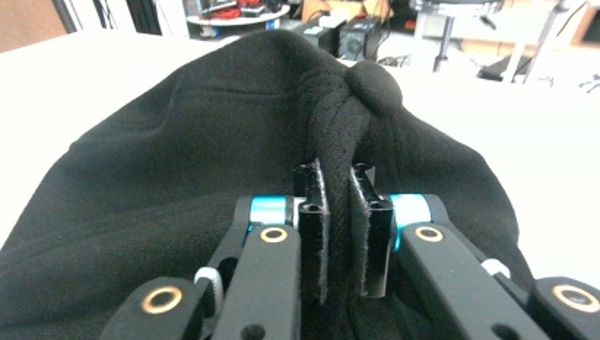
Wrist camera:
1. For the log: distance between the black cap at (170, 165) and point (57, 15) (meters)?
I'd say 2.128 meters.
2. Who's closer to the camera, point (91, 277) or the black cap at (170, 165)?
Point (91, 277).
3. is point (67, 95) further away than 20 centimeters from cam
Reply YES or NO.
YES
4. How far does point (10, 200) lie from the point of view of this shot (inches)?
Depth: 9.2 inches.
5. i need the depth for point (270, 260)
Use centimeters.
About 6.2 centimeters.
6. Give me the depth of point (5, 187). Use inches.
It's 9.7 inches away.
